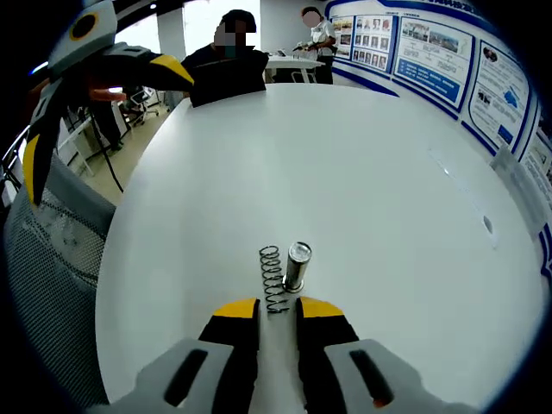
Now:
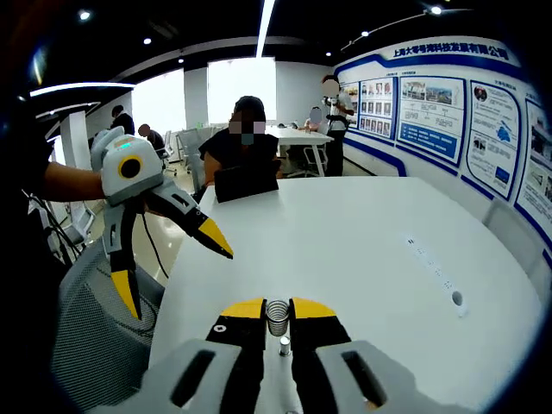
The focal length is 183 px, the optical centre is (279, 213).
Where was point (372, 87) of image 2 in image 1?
[368, 22]
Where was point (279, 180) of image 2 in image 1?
[266, 84]
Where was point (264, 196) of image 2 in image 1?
[248, 97]
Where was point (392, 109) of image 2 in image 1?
[389, 44]
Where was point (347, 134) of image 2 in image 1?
[337, 65]
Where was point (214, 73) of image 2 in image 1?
[190, 13]
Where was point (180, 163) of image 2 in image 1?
[159, 104]
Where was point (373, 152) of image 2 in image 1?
[366, 83]
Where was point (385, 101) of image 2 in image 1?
[382, 36]
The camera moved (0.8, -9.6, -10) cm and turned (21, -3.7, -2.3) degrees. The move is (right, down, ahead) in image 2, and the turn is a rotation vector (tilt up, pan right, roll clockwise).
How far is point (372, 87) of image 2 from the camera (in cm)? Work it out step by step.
Match in image 1: (368, 22)
Lens distortion: too large to triangulate
Depth: about 235.1 cm
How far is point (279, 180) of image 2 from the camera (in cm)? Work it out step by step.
Match in image 1: (266, 84)
Lens distortion: too large to triangulate
Depth: about 75.2 cm
